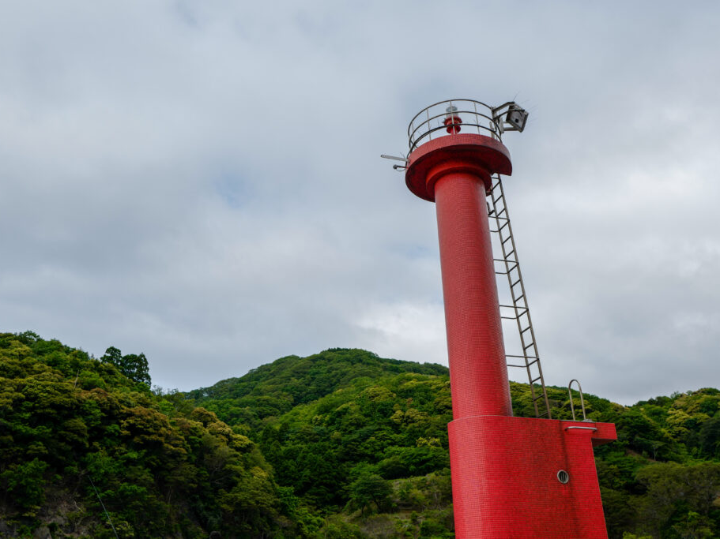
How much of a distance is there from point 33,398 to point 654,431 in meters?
48.0

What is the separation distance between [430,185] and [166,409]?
29.3 m

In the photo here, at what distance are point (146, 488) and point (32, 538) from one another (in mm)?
5516

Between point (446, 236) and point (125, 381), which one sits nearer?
point (446, 236)

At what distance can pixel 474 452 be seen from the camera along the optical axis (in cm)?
972

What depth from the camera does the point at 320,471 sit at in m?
46.3

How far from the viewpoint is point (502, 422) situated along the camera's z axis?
9834 mm

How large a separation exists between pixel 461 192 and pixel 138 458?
77.4 ft

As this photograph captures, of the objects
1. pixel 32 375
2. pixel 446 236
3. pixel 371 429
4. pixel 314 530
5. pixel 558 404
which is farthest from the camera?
pixel 371 429

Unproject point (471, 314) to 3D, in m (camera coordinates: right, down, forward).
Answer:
(2.11, 0.85, 10.71)

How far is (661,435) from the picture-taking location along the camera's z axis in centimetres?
4974

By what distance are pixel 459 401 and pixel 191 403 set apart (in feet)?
123

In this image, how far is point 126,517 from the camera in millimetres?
25454

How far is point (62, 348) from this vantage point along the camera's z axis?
36.4 metres

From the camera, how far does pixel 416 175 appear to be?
41.2 feet

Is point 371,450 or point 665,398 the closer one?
point 371,450

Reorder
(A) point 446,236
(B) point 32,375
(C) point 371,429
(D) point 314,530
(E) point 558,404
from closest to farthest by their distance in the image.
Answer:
1. (A) point 446,236
2. (B) point 32,375
3. (D) point 314,530
4. (E) point 558,404
5. (C) point 371,429

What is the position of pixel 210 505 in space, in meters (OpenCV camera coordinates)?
(-8.60, 13.61, 32.06)

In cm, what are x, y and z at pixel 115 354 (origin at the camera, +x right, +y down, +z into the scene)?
(-1964, 686, 4452)

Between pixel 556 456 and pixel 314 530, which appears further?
pixel 314 530

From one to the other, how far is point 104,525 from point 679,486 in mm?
32542

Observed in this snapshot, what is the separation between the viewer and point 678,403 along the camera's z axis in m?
58.5

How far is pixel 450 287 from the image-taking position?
11.2 metres
